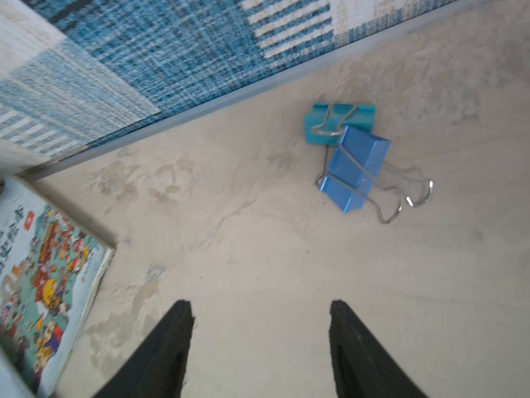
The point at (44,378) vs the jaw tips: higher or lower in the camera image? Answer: Lower.
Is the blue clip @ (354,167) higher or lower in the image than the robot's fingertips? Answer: Higher.
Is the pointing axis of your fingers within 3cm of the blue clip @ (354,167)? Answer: No.
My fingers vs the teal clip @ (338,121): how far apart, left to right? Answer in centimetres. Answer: Right 5.9cm.
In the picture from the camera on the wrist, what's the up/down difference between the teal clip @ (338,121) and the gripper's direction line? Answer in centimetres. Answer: Up 3.9cm.
